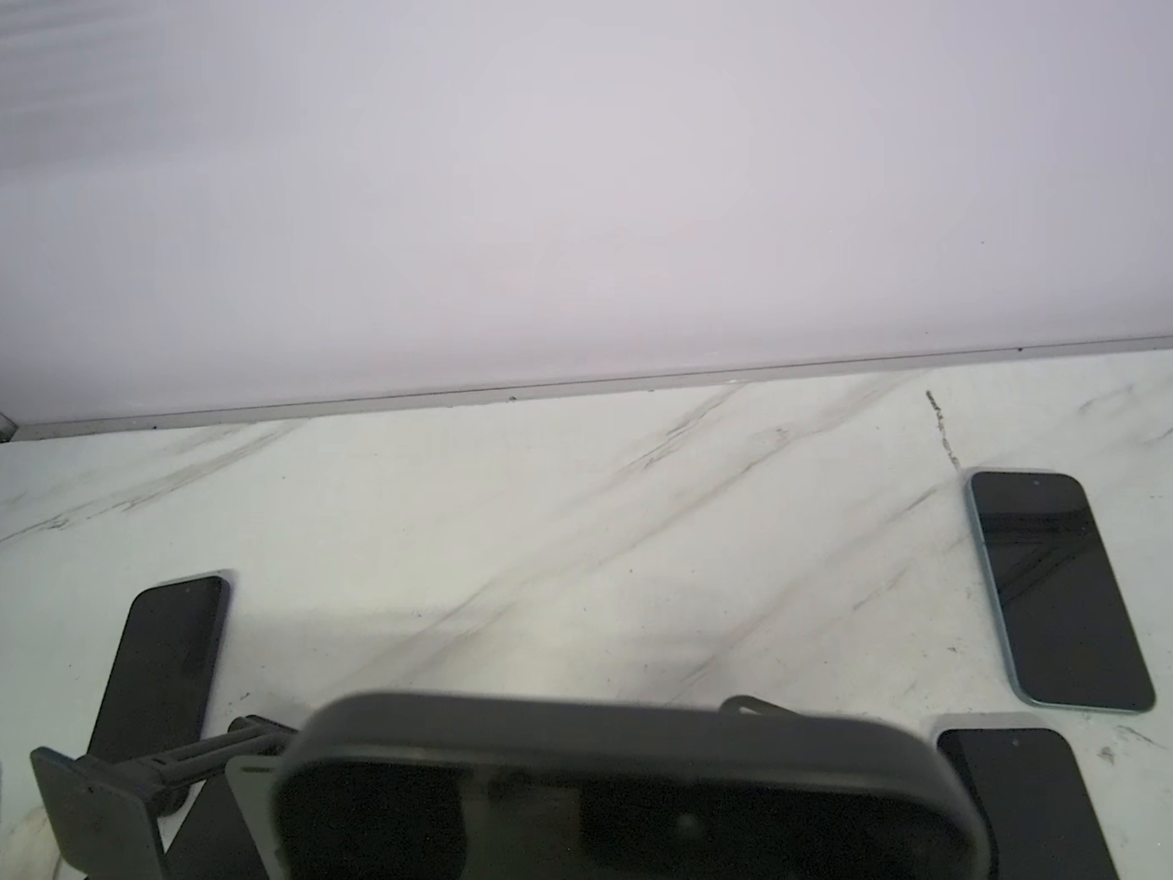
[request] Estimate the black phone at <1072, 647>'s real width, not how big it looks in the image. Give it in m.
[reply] ~0.08 m
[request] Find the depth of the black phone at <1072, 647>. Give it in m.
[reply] ~0.33 m
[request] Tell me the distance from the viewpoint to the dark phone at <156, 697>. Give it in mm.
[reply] ~379 mm
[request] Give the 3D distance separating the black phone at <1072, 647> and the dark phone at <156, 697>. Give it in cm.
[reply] ~58 cm
